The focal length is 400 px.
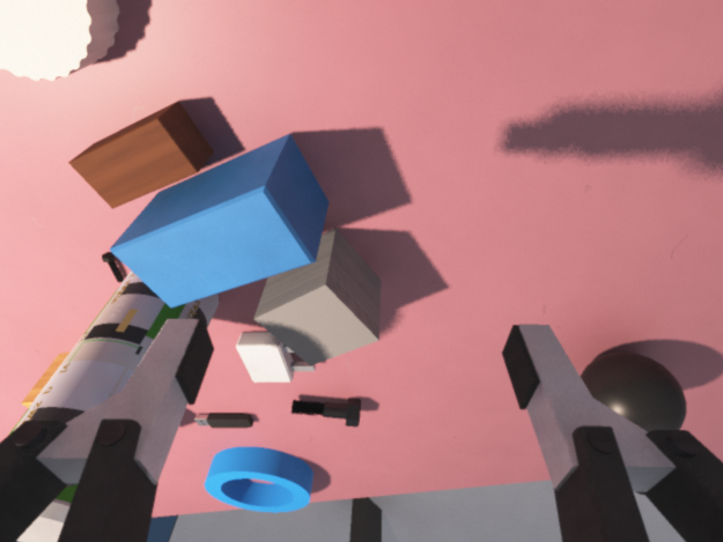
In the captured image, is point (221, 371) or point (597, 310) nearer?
point (597, 310)

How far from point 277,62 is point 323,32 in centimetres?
2.2

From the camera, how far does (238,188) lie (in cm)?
15.2

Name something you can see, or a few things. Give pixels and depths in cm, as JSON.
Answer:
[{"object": "block", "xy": [228, 225], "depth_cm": 15.3}, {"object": "bolt", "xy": [112, 265], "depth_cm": 23.4}, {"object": "plug", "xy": [268, 357], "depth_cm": 26.9}, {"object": "ball", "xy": [637, 390], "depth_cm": 22.7}]

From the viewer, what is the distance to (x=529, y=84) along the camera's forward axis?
6.32 inches

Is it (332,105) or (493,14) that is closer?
(493,14)

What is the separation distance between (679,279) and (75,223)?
337 mm

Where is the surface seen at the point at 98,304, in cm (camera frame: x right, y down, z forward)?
(-17.5, 2.2, 26.4)

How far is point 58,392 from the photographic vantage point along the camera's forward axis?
162 mm

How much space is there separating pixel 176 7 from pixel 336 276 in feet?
0.406

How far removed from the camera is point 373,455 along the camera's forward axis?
390mm

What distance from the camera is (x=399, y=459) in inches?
15.41

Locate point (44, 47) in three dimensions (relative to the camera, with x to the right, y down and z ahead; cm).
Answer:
(-11.5, -8.1, 14.4)

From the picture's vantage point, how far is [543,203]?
19.6 centimetres

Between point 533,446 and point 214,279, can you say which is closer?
point 214,279

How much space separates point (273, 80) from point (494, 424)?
0.310 m

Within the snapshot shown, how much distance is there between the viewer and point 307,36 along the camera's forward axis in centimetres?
15.4

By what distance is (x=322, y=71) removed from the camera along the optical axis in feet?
0.529
